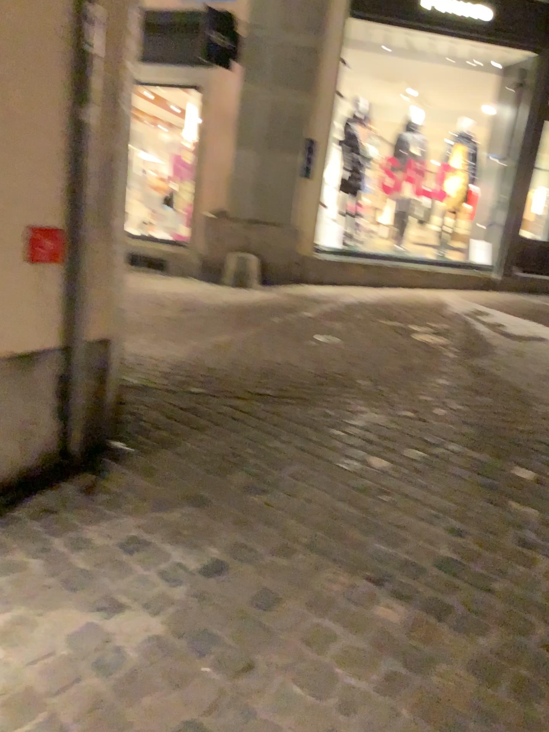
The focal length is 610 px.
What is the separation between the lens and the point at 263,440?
8.53 ft

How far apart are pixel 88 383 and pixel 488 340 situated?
340 cm

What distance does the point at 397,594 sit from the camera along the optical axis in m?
1.75

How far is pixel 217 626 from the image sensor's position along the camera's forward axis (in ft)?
5.27

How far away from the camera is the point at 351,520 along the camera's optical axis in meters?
2.08

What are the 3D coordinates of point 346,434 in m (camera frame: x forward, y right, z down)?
(2.72, 0.32, 0.34)

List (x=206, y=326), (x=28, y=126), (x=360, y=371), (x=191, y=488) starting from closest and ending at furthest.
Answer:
(x=28, y=126), (x=191, y=488), (x=360, y=371), (x=206, y=326)

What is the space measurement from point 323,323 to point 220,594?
3.45 metres

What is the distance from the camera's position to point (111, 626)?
5.16 ft

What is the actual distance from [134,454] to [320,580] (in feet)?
3.15

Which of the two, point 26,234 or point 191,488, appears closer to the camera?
point 26,234

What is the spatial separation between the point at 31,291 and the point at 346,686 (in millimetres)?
1585

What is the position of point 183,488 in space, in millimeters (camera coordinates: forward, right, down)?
(2197, -327, 474)

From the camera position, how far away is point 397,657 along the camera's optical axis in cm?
154

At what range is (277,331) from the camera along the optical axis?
4578mm

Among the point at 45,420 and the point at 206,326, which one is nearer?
the point at 45,420

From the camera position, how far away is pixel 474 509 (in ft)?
7.22

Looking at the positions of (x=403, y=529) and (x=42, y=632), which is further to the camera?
(x=403, y=529)

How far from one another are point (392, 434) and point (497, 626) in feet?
3.80

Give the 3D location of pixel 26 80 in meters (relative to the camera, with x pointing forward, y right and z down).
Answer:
(1.89, -0.77, -0.87)

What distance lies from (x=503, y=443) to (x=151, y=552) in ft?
5.61

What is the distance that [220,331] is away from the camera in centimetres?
445

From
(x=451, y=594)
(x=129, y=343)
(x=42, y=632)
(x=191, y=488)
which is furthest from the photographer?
(x=129, y=343)
